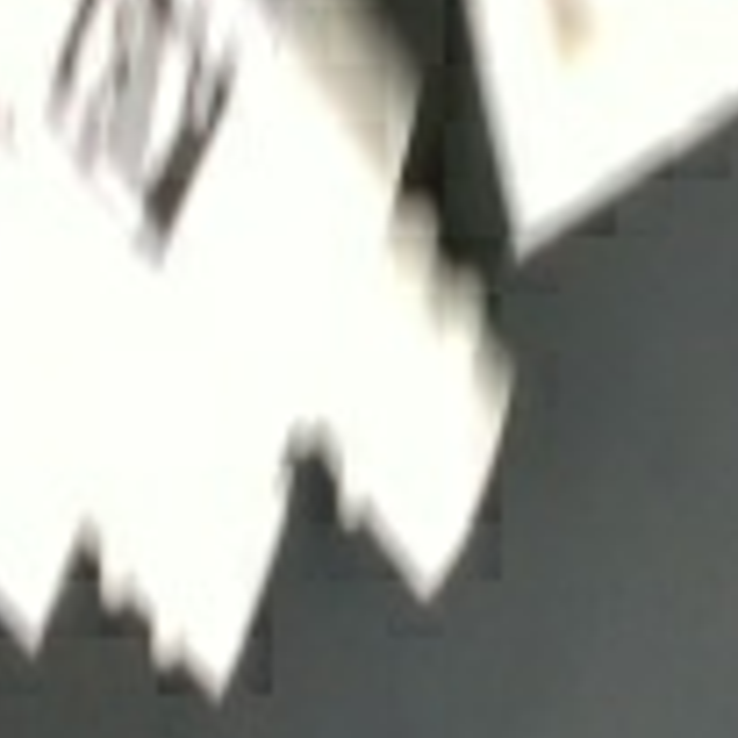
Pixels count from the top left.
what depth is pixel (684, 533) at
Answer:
About 18.5 cm
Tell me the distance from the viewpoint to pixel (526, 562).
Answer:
About 19.1 cm
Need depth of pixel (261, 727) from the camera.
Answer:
About 20.6 cm
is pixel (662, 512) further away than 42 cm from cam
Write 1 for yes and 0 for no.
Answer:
0
